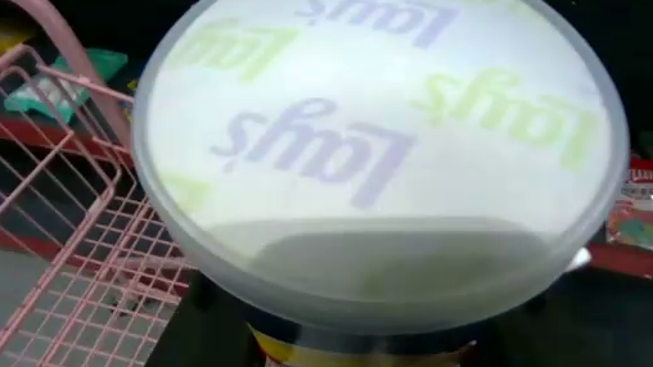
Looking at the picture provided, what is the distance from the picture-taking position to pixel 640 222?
2.188 ft

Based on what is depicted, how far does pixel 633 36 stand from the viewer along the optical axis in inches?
28.01

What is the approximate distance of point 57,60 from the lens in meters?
0.817

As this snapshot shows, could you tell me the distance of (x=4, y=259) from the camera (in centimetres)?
101.7

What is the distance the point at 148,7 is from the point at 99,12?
113mm

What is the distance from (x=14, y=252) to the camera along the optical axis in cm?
103.1

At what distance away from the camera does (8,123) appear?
72.6 cm

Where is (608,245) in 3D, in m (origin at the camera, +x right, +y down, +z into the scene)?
(0.446, 0.099, 0.658)

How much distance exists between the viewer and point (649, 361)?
95.2cm

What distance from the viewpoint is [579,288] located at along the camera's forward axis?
1.021m

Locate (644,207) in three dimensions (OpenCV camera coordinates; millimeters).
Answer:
(514, 39, 675)

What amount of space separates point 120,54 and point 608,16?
90.0 centimetres

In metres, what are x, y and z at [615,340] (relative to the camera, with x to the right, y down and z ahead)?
(0.679, 0.371, 0.969)

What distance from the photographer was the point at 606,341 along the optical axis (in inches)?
37.68
